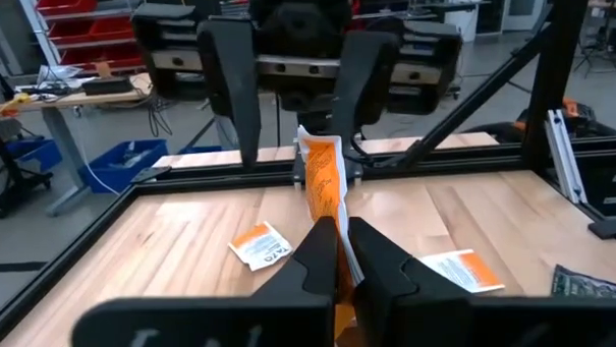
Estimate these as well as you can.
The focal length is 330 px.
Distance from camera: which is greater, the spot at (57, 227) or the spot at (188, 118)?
The spot at (188, 118) sits farther back.

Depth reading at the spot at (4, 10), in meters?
I'd say 4.19 m.

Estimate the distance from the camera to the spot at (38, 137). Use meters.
Looks like 2.68 m.

